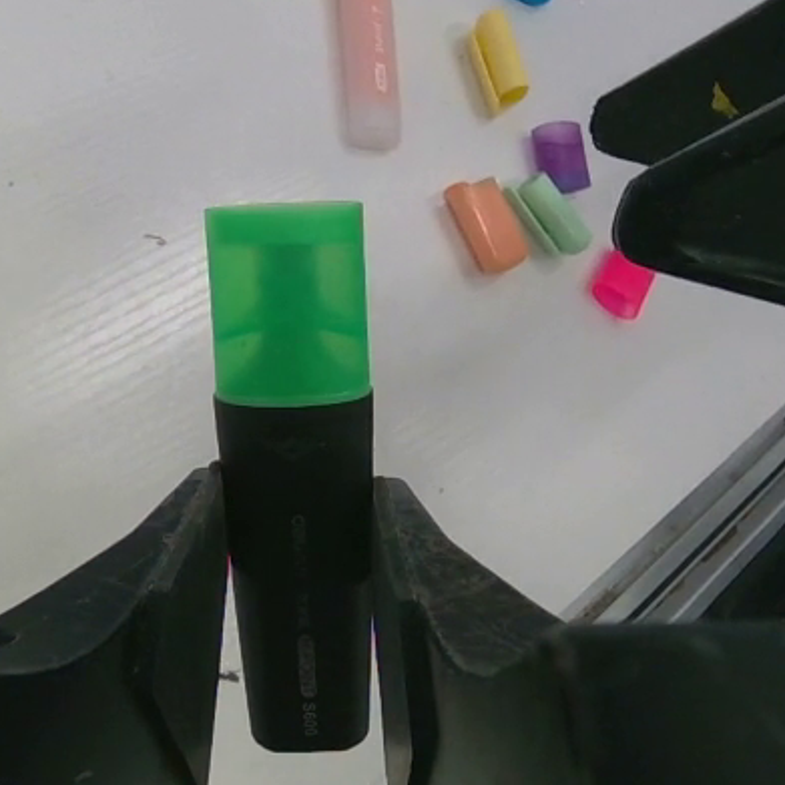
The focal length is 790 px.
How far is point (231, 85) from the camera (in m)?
0.32
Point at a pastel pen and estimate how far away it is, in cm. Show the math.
Pixel: (366, 31)
Edges: (338, 31), (393, 27)
Span in the image = sqrt((393 - 338)^2 + (31 - 27)^2) = 55 px
Real span ≈ 2.3 cm
Depth = focal length * real span / span in the image = 790 * 2.3 / 55 = 33.0 cm
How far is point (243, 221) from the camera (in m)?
0.12
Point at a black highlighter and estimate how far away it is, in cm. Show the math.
Pixel: (298, 593)
Edges: (222, 482), (373, 474)
Span in the image = sqrt((373 - 222)^2 + (482 - 474)^2) = 151 px
Real span ≈ 2.6 cm
Depth = focal length * real span / span in the image = 790 * 2.6 / 151 = 13.6 cm
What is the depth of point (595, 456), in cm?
36.6
